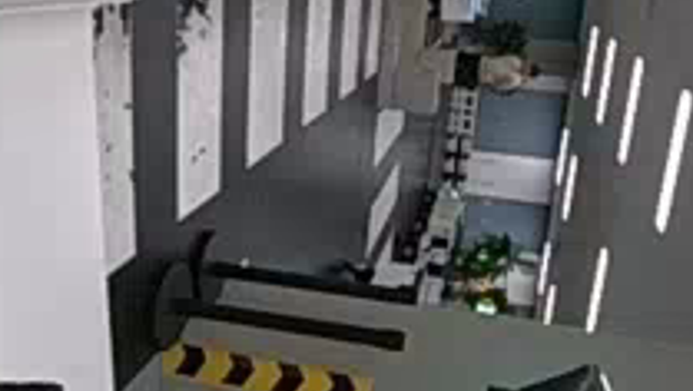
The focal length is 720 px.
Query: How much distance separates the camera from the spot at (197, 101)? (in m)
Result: 2.716 meters
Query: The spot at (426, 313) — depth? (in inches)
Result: 126.2 inches
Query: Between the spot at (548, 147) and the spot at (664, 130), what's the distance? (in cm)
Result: 848.9 centimeters
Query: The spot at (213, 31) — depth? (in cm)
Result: 276.3 centimeters
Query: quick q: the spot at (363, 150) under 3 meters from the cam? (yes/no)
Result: no
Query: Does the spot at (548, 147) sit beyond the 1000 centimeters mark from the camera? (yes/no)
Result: yes
